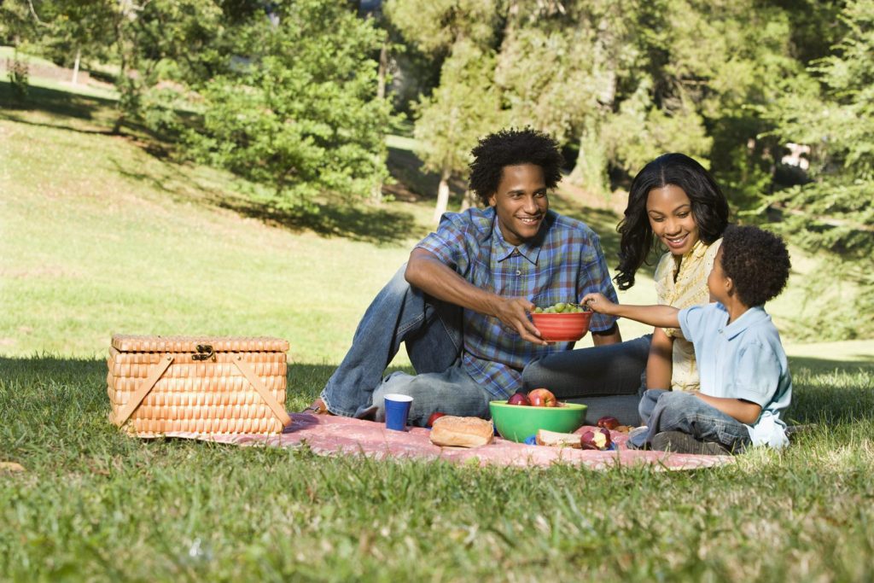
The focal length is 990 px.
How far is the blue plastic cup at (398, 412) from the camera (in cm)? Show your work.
Opposite edges: (398, 394), (398, 431)
Actual size ≈ 18.1 cm
Size in the image = 431 - 394 = 37 px
Depth = focal length * actual size / size in the image = 990 * 18.1 / 37 = 484.3 cm
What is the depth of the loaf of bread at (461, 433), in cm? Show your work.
Opposite edges: (430, 430), (494, 433)
Actual size ≈ 28.4 cm
Size in the image = sqrt((494 - 430)^2 + (433 - 430)^2) = 64 px
Depth = focal length * actual size / size in the image = 990 * 28.4 / 64 = 439.3 cm
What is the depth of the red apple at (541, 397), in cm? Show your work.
Opposite edges: (526, 398), (556, 398)
Actual size ≈ 14.2 cm
Size in the image = 556 - 526 = 30 px
Depth = focal length * actual size / size in the image = 990 * 14.2 / 30 = 468.6 cm
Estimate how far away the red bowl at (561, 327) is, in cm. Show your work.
Opposite edges: (531, 317), (592, 315)
Actual size ≈ 27.6 cm
Size in the image = sqrt((592 - 531)^2 + (317 - 315)^2) = 61 px
Depth = focal length * actual size / size in the image = 990 * 27.6 / 61 = 447.9 cm
